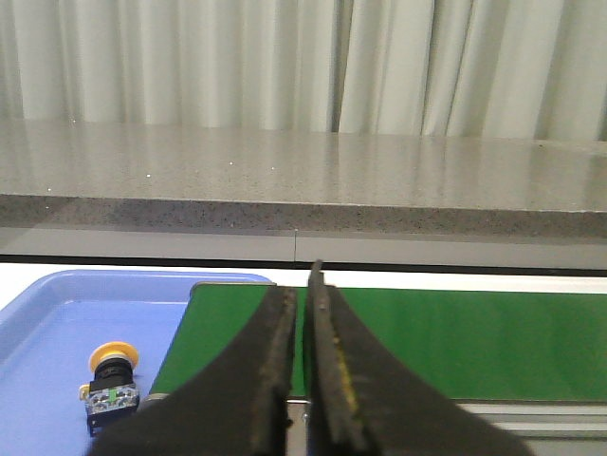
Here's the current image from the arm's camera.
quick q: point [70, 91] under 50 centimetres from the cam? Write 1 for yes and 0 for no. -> 0
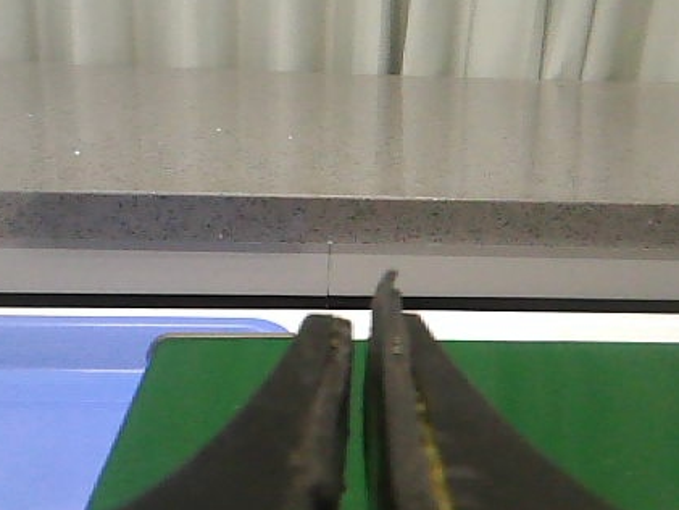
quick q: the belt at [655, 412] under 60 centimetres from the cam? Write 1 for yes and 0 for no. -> 1
